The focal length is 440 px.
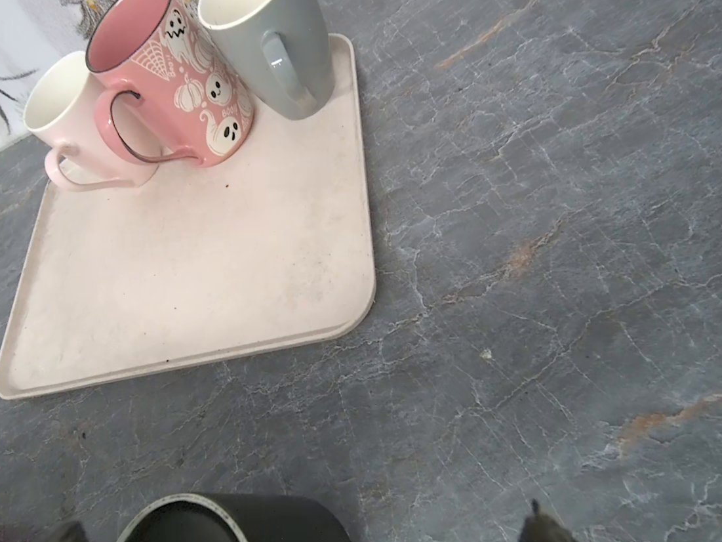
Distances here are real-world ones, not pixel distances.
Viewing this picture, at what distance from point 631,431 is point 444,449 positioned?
8.6 centimetres

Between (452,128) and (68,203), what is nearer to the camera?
(452,128)

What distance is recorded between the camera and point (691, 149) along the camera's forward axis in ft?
0.900

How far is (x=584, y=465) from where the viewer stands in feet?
0.741

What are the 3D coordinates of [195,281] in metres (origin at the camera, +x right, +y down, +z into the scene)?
(-0.139, 0.008, 0.355)

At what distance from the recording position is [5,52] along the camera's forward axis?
1.747 feet

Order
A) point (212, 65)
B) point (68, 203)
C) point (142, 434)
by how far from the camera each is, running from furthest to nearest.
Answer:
point (68, 203)
point (212, 65)
point (142, 434)

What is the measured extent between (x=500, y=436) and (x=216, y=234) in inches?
10.16

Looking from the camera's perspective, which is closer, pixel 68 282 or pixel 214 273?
pixel 214 273

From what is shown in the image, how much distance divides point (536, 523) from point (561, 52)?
0.315 meters

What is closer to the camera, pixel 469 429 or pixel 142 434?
pixel 469 429

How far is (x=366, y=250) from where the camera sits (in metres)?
0.312

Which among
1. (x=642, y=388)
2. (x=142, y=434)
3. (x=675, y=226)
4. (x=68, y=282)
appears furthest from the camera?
(x=68, y=282)

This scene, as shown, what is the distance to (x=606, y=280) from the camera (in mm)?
259

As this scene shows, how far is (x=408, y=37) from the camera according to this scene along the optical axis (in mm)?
389

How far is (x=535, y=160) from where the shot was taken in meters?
0.302

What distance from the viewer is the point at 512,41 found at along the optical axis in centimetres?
34.9

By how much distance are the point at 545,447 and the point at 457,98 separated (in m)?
0.230

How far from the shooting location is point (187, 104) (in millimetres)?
343

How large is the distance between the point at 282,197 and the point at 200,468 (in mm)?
201

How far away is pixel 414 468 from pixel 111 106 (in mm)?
304

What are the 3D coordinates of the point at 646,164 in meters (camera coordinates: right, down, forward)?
(0.158, -0.055, 0.279)

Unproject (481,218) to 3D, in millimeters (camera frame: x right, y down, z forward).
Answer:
(74, -31, 298)
